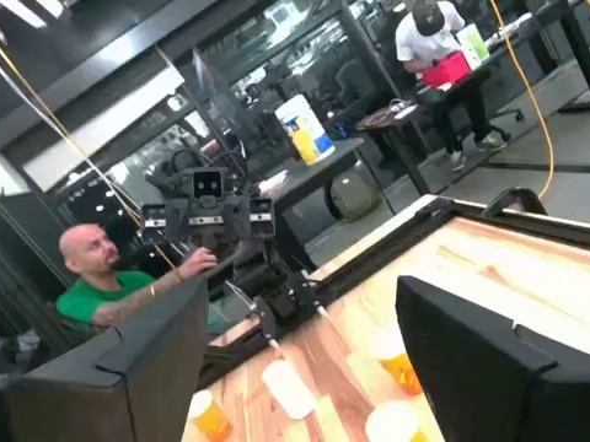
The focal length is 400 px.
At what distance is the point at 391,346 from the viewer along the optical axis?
44.7 centimetres

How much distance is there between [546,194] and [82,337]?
2.586m

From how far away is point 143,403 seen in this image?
0.063 m

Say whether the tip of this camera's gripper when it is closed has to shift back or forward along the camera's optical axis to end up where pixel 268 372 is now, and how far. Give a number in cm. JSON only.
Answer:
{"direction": "forward", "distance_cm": 41.1}

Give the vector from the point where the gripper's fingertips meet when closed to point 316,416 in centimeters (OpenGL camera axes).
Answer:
(2.3, -23.3, -40.1)

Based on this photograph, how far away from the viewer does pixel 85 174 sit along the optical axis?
345.1 centimetres

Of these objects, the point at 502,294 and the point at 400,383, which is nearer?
the point at 400,383

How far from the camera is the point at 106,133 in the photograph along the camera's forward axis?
11.315 ft

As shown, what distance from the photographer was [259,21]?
356.9 centimetres

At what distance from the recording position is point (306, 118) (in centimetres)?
129.5

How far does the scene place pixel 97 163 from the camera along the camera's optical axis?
346.4 centimetres

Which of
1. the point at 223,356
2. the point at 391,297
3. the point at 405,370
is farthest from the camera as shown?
the point at 223,356

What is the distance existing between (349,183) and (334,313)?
3.062m

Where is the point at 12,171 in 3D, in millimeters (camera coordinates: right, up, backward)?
(-2465, 436, -3304)

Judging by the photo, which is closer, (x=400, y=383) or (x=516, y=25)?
(x=400, y=383)

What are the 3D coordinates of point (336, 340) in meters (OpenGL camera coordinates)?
(0.064, -0.190, -0.636)

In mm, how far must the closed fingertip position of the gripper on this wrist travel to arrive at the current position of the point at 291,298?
650

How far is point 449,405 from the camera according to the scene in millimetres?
83

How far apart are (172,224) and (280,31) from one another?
139.59 inches

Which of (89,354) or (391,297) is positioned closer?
(89,354)

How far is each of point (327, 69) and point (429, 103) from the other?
1.601 m

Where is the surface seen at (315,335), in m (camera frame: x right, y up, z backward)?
(0.034, -0.197, -0.687)

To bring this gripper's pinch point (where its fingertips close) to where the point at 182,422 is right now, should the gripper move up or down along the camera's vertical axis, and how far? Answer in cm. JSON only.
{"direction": "down", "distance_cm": 2.5}

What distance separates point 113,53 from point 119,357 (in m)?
3.910

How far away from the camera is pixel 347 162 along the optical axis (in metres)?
1.273

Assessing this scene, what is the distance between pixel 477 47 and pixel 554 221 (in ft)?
7.243

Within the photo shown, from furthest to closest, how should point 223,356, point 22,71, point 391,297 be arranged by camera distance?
1. point 22,71
2. point 223,356
3. point 391,297
